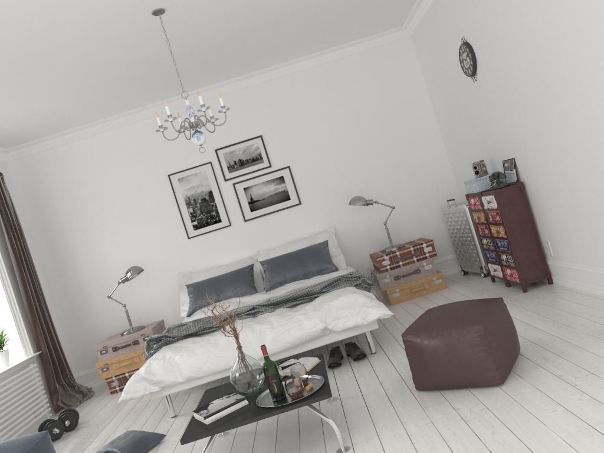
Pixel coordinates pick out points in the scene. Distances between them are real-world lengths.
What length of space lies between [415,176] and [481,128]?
1337mm

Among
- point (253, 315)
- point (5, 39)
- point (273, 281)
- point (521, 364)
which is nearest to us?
point (521, 364)

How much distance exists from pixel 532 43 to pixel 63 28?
11.1 ft

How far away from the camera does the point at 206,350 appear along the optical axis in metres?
4.05

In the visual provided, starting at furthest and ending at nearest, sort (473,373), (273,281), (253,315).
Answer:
(273,281) → (253,315) → (473,373)

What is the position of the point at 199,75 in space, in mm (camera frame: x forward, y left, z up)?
(5723, 1120, 1655)

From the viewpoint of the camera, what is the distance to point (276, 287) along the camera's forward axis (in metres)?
5.66

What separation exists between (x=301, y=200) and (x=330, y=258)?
3.10 ft

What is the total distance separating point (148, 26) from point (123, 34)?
0.21m

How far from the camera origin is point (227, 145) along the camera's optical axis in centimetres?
632

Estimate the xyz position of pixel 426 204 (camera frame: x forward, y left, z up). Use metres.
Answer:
(6.37, -1.51, 0.27)

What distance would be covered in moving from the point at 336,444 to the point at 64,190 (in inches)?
193

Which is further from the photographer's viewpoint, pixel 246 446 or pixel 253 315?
pixel 253 315

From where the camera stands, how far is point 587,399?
246 cm

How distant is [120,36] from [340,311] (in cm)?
279

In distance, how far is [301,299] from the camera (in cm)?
450

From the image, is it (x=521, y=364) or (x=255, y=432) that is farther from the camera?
(x=255, y=432)

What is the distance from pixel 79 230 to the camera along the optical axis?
6.30 m

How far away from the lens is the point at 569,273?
14.0ft

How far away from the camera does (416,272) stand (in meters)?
5.66

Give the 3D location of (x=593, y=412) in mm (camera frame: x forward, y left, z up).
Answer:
(2337, -1303, -829)

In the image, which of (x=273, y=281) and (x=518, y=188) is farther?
(x=273, y=281)

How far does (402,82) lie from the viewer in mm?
6342
